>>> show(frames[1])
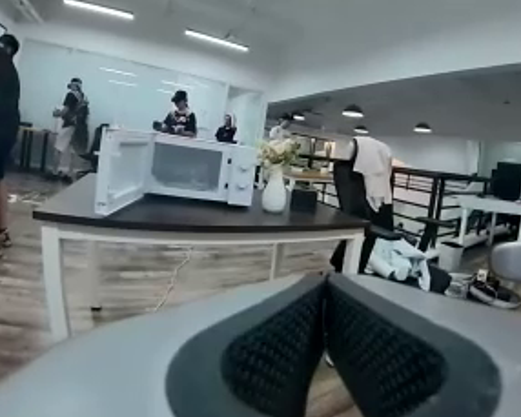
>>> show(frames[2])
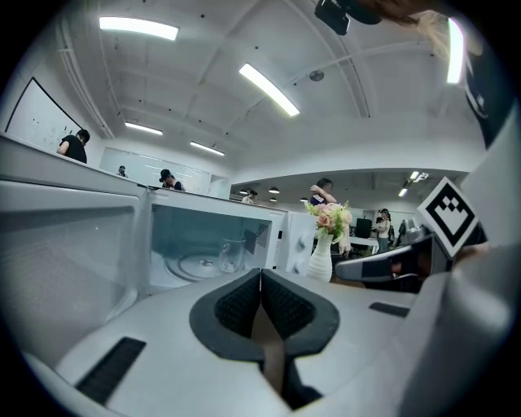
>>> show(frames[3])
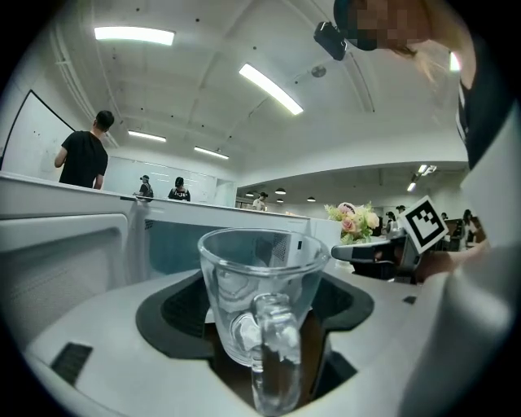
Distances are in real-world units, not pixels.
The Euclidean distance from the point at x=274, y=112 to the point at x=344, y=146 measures 2093mm.
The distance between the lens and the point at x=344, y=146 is 2343mm.
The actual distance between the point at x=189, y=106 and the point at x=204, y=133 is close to 1207mm.
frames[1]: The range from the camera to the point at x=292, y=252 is 2993mm.
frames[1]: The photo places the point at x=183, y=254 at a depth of 2664mm.
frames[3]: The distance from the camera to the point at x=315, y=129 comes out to 2901mm.
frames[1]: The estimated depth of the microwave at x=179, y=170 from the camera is 1182mm.
